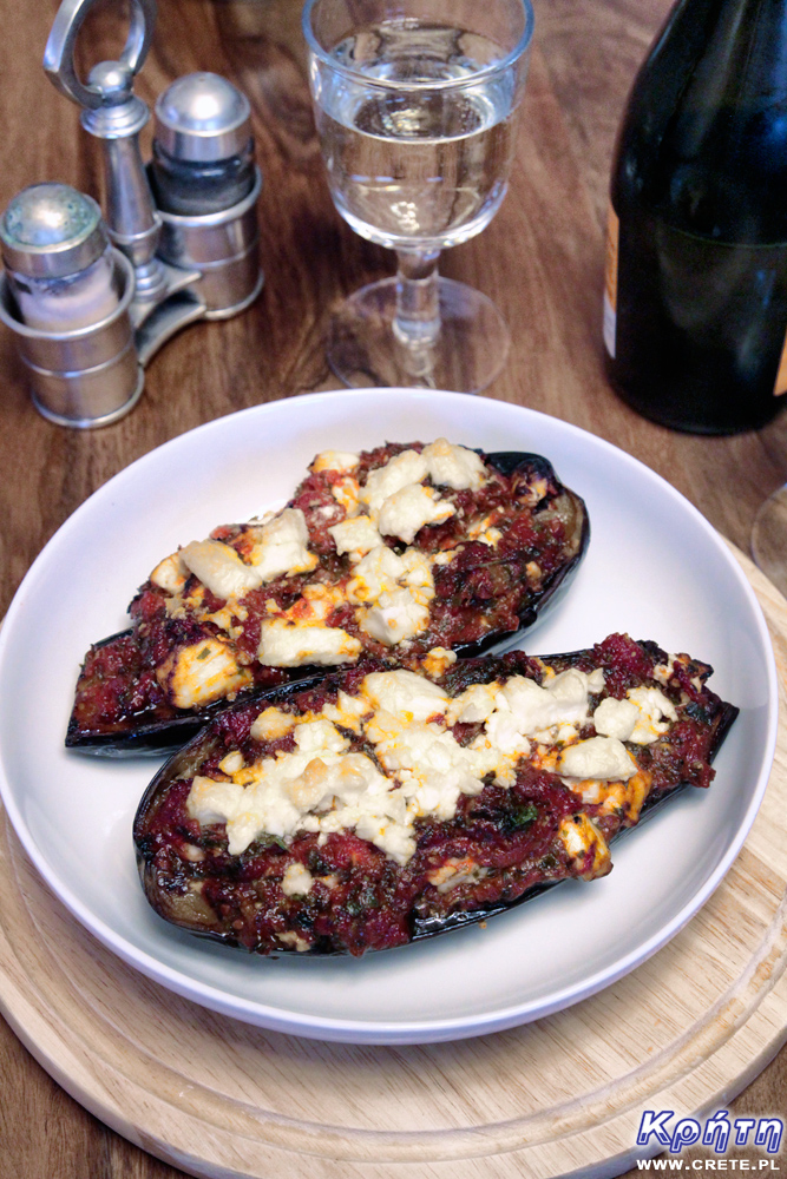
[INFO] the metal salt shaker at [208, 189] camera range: 66 cm.
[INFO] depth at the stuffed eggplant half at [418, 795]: 48 cm.
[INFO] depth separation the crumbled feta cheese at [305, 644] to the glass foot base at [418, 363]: 16 cm.
